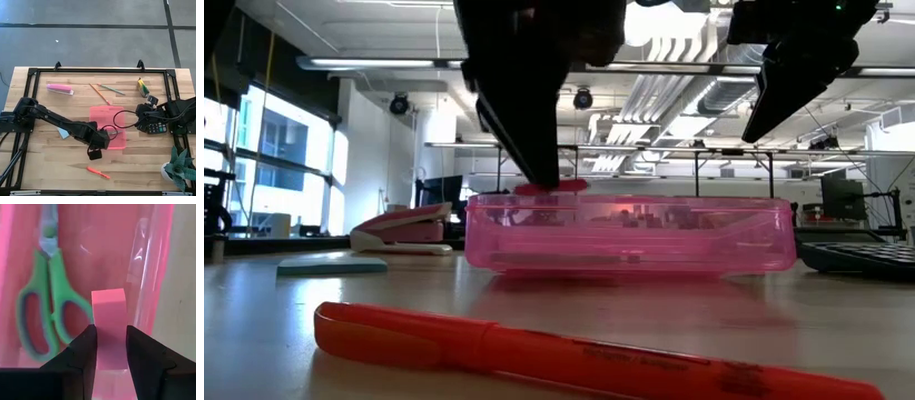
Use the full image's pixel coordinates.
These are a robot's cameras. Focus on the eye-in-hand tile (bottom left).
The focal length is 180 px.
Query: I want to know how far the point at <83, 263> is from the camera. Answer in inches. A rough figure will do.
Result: 6 inches
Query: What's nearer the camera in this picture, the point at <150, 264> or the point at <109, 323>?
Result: the point at <109, 323>
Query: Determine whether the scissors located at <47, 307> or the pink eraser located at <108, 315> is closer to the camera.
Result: the pink eraser
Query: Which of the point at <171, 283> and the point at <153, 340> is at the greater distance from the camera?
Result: the point at <171, 283>
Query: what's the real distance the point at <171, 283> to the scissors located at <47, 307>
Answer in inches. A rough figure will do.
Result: 5 inches
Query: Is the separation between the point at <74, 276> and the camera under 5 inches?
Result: no
